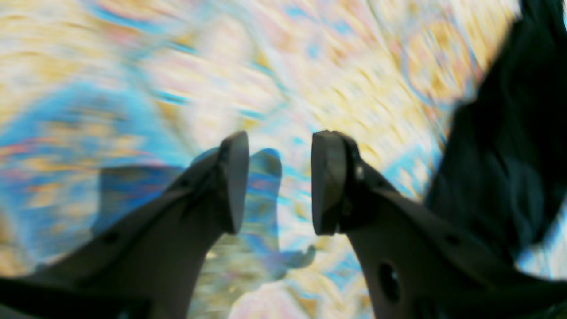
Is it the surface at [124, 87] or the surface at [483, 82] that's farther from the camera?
the surface at [483, 82]

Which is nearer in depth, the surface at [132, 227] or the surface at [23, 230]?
the surface at [132, 227]

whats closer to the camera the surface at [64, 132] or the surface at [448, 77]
the surface at [64, 132]

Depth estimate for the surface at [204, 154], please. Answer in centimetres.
15.7cm

